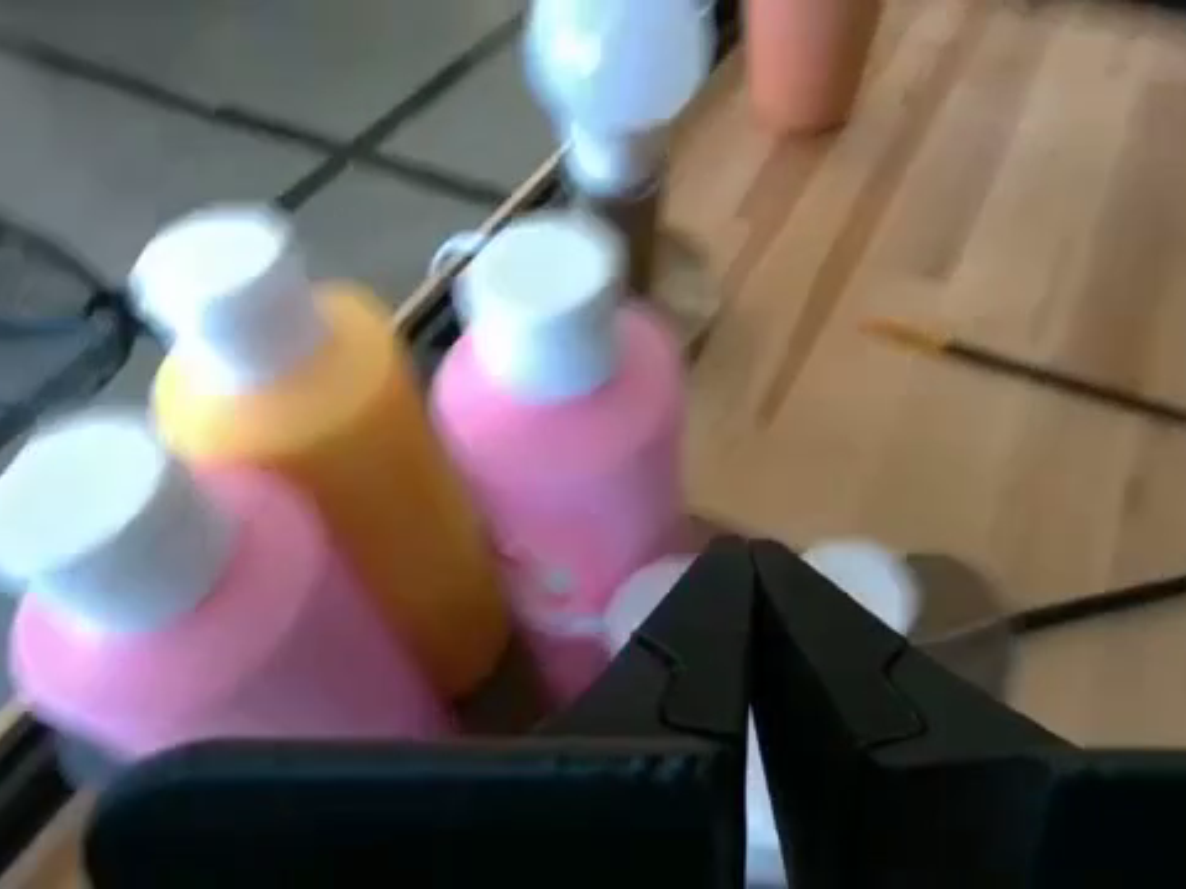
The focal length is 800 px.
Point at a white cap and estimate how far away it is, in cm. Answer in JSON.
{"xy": [95, 529], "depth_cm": 10.9}
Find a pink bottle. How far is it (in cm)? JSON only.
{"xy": [201, 633], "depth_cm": 12.4}
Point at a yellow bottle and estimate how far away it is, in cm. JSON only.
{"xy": [287, 396], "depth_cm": 15.2}
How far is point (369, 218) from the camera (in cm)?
182.4
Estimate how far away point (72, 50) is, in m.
2.409
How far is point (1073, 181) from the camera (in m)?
0.422
